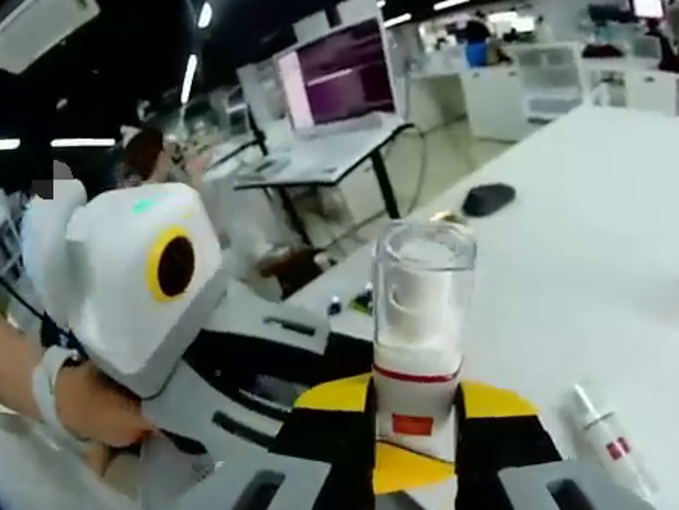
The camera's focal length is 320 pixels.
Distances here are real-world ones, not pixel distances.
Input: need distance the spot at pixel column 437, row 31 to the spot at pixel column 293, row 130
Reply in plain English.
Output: Approximately 4406 mm.
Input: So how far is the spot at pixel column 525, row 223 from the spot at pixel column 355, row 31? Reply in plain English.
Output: Around 520 mm, point to point.
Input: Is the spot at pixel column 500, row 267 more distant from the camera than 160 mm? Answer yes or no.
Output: Yes
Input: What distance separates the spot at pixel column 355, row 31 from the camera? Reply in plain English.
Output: The camera is 564 mm from the spot at pixel column 355, row 31.
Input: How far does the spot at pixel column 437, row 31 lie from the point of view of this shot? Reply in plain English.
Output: Approximately 3775 mm.
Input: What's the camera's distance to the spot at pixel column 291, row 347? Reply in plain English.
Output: The camera is 149 mm from the spot at pixel column 291, row 347.
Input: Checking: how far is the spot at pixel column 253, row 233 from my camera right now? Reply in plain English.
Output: 1396 mm or so.
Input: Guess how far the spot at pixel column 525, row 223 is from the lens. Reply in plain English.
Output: Close to 423 mm.
